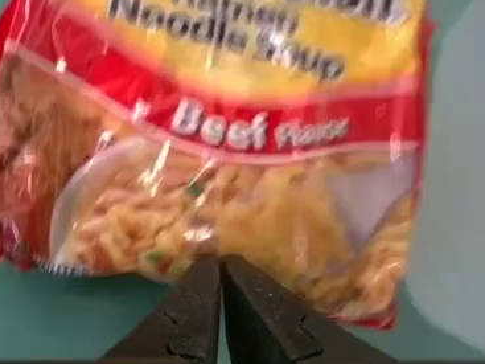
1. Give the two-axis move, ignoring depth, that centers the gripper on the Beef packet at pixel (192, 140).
Left: 8 mm, then up: 33 mm.
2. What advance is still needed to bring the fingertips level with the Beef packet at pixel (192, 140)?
Around 6 mm.
